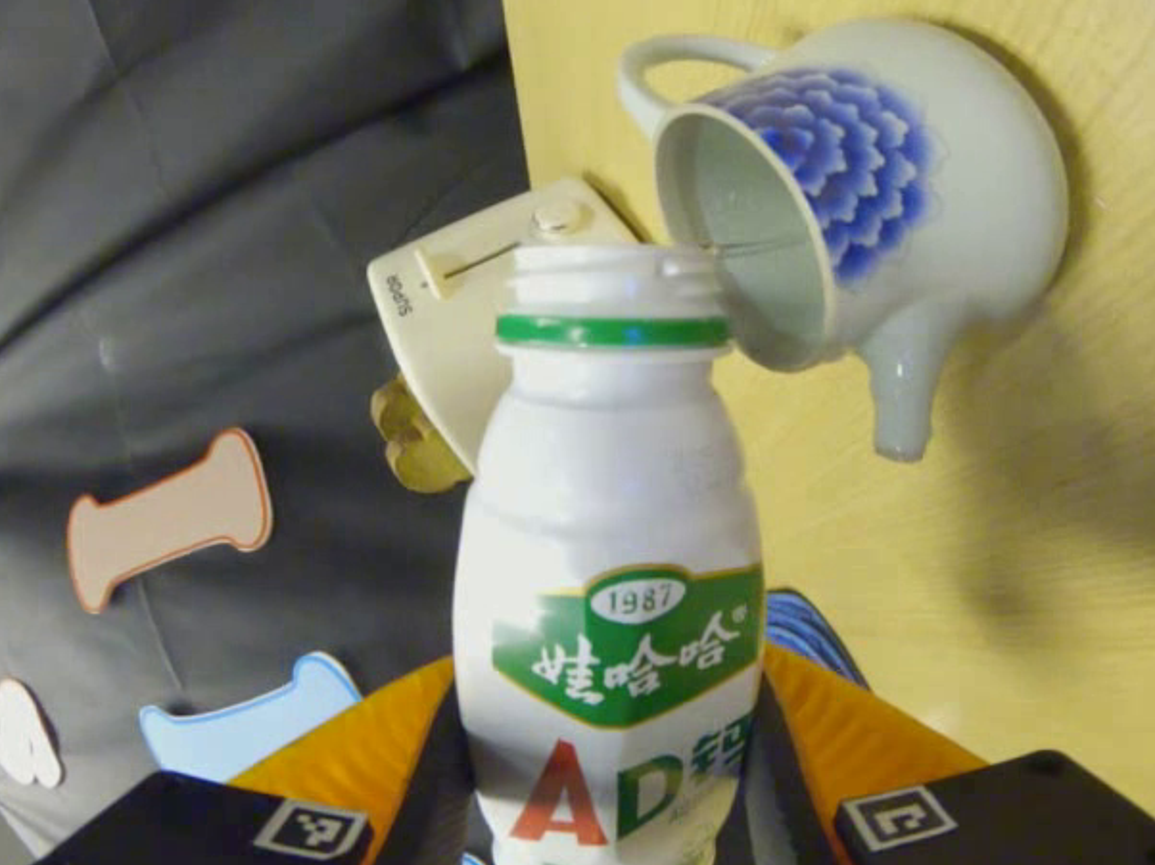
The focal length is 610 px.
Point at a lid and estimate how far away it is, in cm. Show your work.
Pixel: (595, 296)
Endpoints: (505, 295), (720, 295)
Span in pixels = 720 - 505 = 215 px
Actual span ≈ 3.1 cm
Depth = focal length * actual span / span in pixels = 610 * 3.1 / 215 = 8.8 cm
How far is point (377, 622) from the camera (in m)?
0.369
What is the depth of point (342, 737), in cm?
8.7
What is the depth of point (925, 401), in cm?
7.3
